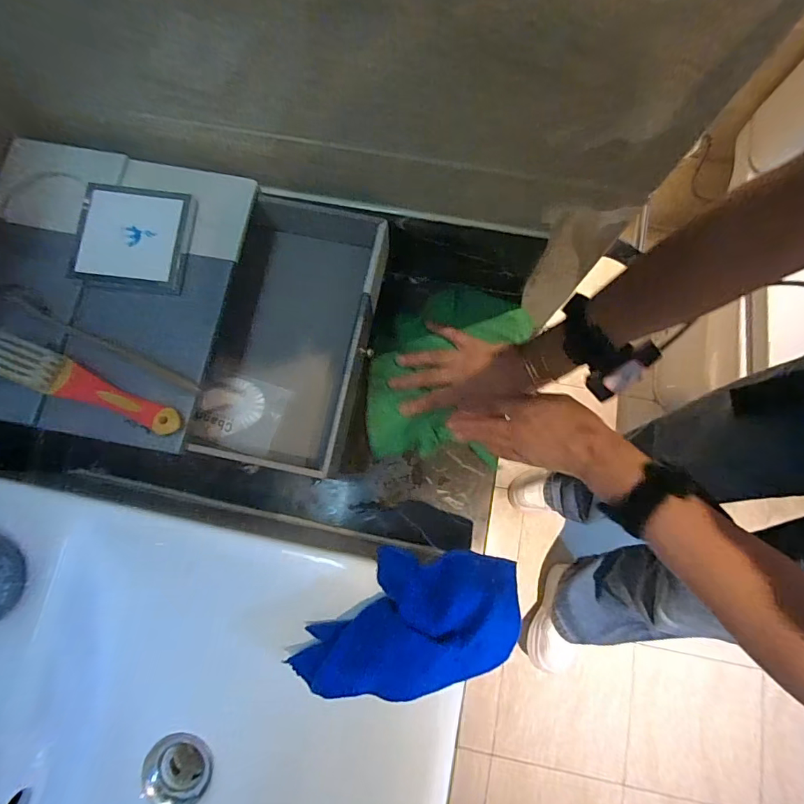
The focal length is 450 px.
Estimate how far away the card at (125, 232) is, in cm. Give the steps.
Edge pixels: (78, 227), (190, 243)
True span ≈ 9.7 cm
Span in pixels = sqrt((190 - 78)^2 + (243 - 227)^2) = 113 px
Distance = focal length * true span / span in pixels = 450 * 9.7 / 113 = 38.6 cm
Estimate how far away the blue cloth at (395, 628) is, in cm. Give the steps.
Edge pixels: (306, 627), (520, 627)
True span ≈ 15.4 cm
Span in pixels = 520 - 306 = 214 px
Distance = focal length * true span / span in pixels = 450 * 15.4 / 214 = 32.4 cm
